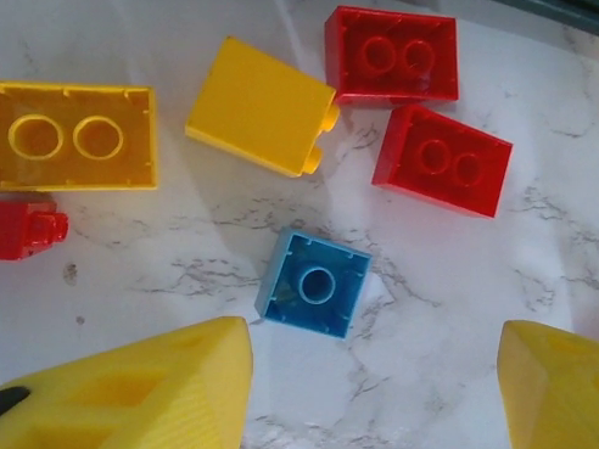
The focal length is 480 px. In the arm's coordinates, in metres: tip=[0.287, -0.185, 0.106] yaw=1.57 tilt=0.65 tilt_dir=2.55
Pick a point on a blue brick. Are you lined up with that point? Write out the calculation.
Blue brick: pixel (314, 285)
Where the gripper would land if lowered straight down: (291, 281)
Error right in the picture ≈ 0.009 m
Error up in the picture ≈ -0.002 m
Picture right, in the arm's axes = (cos(yaw), sin(yaw)) = (cos(1.57), sin(1.57)) = (0.001, 1.000)
Picture up, in the arm's axes = (-sin(yaw), cos(yaw)) = (-1.000, 0.001)
Move = error right · picture right + error up · picture up = 0.009 · (0.001, 1.000) + (-0.002) · (-1.000, 0.001) = (0.002, 0.009) m
New position = tip + move = (0.287, -0.185) + (0.002, 0.009) = (0.289, -0.176) m
Length of the move = √(0.002² + 0.009²) = 0.009 m
Lined up (within 0.02 m)? 0.009 < 0.02, so yes
